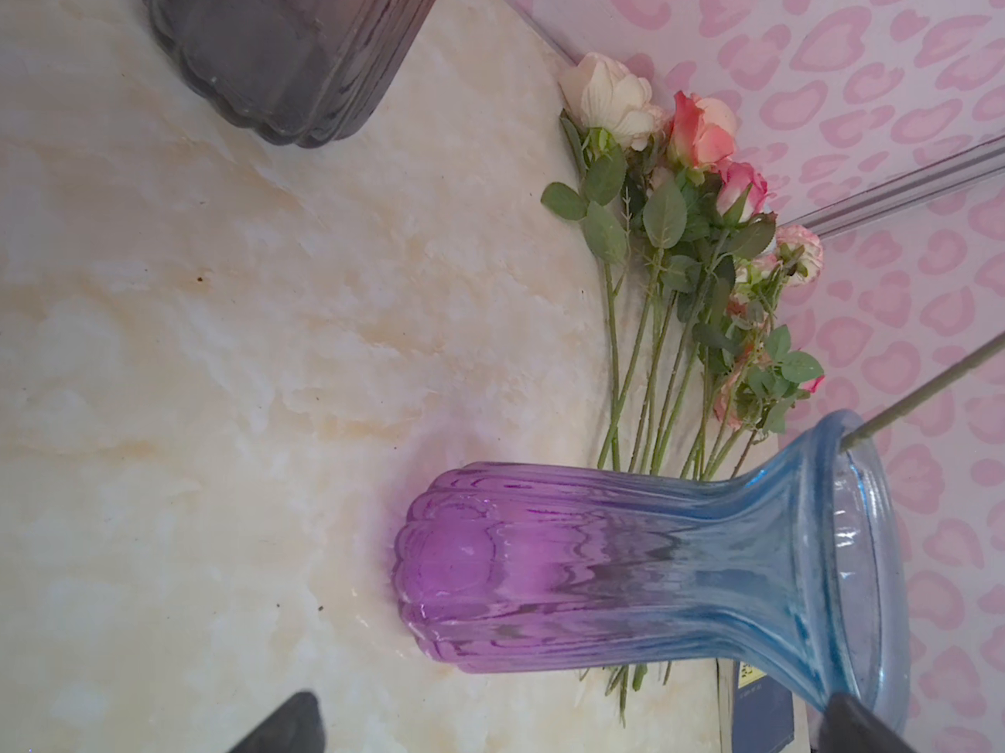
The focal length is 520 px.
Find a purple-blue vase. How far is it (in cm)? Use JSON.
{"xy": [557, 569], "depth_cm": 21.2}
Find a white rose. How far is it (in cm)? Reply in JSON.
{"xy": [609, 99], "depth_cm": 44.1}
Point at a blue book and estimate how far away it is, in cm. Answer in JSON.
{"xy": [758, 730], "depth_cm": 56.7}
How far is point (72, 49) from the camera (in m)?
0.21
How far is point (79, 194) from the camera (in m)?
0.20
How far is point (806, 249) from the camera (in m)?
0.65
